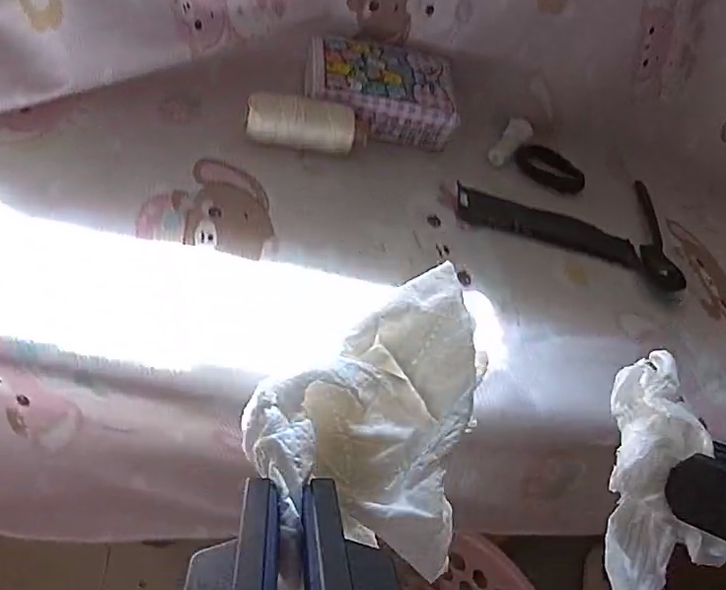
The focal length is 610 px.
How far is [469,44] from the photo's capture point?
314 mm

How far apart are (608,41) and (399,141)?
5.80 inches

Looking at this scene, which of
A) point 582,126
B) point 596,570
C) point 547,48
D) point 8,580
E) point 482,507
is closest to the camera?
point 482,507

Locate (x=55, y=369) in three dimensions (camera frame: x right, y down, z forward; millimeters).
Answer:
(-95, 22, 170)

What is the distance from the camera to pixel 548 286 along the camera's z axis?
9.90 inches

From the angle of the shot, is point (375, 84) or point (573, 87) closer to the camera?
point (375, 84)

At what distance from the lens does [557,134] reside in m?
0.35

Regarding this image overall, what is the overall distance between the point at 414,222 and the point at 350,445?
144 mm

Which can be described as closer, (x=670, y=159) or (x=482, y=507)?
(x=482, y=507)

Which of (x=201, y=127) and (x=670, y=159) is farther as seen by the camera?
(x=670, y=159)

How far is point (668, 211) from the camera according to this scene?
0.34m

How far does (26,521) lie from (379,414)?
0.18m

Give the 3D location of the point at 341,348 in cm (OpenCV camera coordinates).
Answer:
(-0.5, 1.2, 13.3)

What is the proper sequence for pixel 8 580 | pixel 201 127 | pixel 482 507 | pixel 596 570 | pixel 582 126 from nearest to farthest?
pixel 482 507, pixel 201 127, pixel 582 126, pixel 8 580, pixel 596 570

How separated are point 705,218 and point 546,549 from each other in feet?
1.40

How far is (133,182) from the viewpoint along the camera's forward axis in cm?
22.8

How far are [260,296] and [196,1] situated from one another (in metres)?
0.16

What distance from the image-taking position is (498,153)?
309mm

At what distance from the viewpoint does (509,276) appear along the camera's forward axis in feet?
0.81

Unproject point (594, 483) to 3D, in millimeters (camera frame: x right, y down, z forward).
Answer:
(92, 71, 215)

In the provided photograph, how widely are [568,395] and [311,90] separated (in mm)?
178

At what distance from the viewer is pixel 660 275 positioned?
0.27 m

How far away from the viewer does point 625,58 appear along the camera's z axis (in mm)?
323
